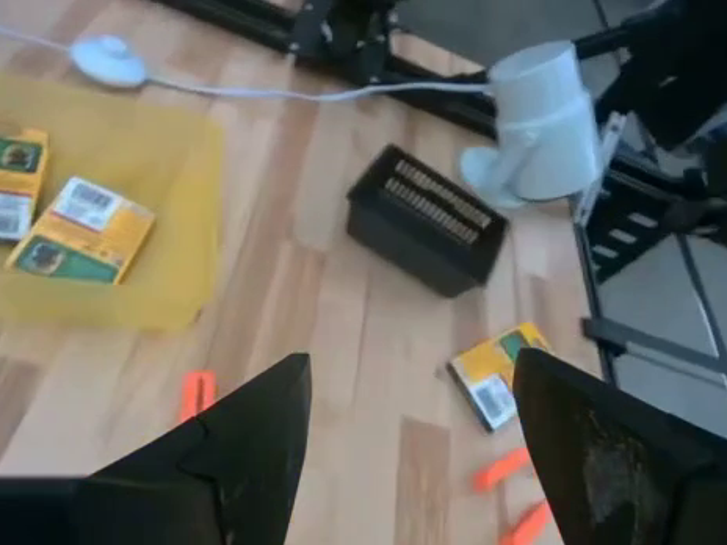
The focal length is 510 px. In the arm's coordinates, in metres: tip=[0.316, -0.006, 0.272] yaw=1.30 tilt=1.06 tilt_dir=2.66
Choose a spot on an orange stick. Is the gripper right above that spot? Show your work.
Orange stick: pixel (517, 539)
Where the gripper would land: below the picture
Gap right in the picture ≈ 0.212 m
Gap up in the picture ≈ 0.036 m
Picture right, in the arm's axes = (cos(yaw), sin(yaw)) = (cos(1.30), sin(1.30)) = (0.267, 0.964)
Picture up, in the arm's axes = (-sin(yaw), cos(yaw)) = (-0.964, 0.267)
Move = gap right * picture right + gap up * picture up = 0.212 * (0.267, 0.964) + 0.036 * (-0.964, 0.267) = (0.022, 0.214) m
New position = tip + move = (0.316, -0.006) + (0.022, 0.214) = (0.338, 0.208) m
Length of the move = sqrt(0.022^2 + 0.214^2) = 0.215 m
Lined up (within 0.02 m)? 0.215 >= 0.02, so no
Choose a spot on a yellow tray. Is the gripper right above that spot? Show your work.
Yellow tray: pixel (144, 147)
Where the gripper would land: below the picture
Gap right in the picture ≈ -0.141 m
Gap up in the picture ≈ 0.329 m
Picture right, in the arm's axes = (cos(yaw), sin(yaw)) = (cos(1.30), sin(1.30)) = (0.267, 0.964)
Picture up, in the arm's axes = (-sin(yaw), cos(yaw)) = (-0.964, 0.267)
Move = gap right * picture right + gap up * picture up = -0.141 * (0.267, 0.964) + 0.329 * (-0.964, 0.267) = (-0.355, -0.048) m
New position = tip + move = (0.316, -0.006) + (-0.355, -0.048) = (-0.039, -0.054) m
Length of the move = sqrt((-0.355)^2 + (-0.048)^2) = 0.358 m
Lined up (within 0.02 m)? 0.358 >= 0.02, so no
